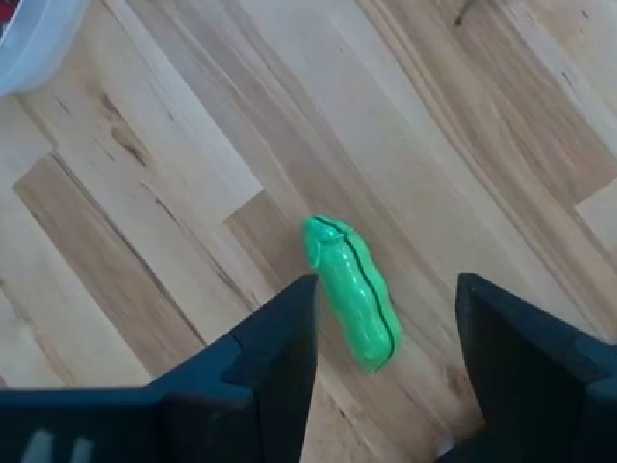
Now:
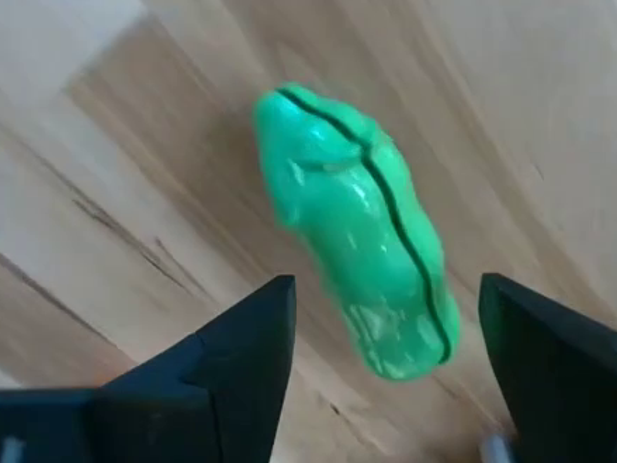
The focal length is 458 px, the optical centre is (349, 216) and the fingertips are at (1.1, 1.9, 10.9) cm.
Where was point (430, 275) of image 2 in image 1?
[378, 295]
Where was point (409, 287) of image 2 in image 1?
[369, 303]
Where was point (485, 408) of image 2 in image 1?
[436, 413]
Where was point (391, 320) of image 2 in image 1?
[362, 323]
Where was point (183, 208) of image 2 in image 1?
[269, 279]
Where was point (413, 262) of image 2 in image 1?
[370, 289]
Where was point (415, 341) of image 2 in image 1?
[374, 336]
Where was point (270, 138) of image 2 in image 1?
[308, 235]
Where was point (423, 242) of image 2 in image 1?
[375, 279]
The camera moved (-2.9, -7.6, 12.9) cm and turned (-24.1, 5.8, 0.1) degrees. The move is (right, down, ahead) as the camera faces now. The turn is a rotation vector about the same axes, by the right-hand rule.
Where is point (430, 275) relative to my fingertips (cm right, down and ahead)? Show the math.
In image 1: (378, 295)
Lens distortion: small
Corrected for the turn = (378, 295) rotated by (24.1, -5.8, -0.1) degrees = (331, 99)
Shift in y = 99 - 275 = -176 px
Pixels from centre = 99 - 216 = -117 px
Depth = (focal length * move down - pixels from centre * move ahead) / shift = (458 * (-7.6) - (-117) * 12.9) / (-176) = (-3480.8 - (-1509.3)) / (-176) = -1971.5 / (-176) = 11.2 cm
Right of the camera = (x - centre x) * depth / focal length = (430 - 349) * 11.2 / 458 = 2.0 cm
Down from the camera = (y - centre y) * depth / focal length = (275 - 216) * 11.2 / 458 = 1.4 cm
Offset = (right, down, depth) - fingertips = (2.0, 1.4, 11.2) - (1.1, 1.9, 10.9) = (0.9, -0.5, 0.3) cm
Is that point where the fingertips would close? yes
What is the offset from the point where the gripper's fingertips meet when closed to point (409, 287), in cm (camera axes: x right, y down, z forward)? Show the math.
In image 1: (369, 303)
Lens distortion: small
Corrected for the turn = (369, 303) rotated by (24.1, -5.8, -0.1) degrees = (322, 107)
Shift in y = 107 - 287 = -180 px
Pixels from centre = 107 - 216 = -109 px
Depth = (focal length * move down - pixels from centre * move ahead) / shift = (458 * (-7.6) - (-109) * 12.9) / (-180) = (-3480.8 - (-1406.1)) / (-180) = -2074.7 / (-180) = 11.5 cm
Right of the camera = (x - centre x) * depth / focal length = (409 - 349) * 11.5 / 458 = 1.5 cm
Down from the camera = (y - centre y) * depth / focal length = (287 - 216) * 11.5 / 458 = 1.8 cm
Offset = (right, down, depth) - fingertips = (1.5, 1.8, 11.5) - (1.1, 1.9, 10.9) = (0.4, -0.1, 0.6) cm
Is that point where the fingertips would close? maybe
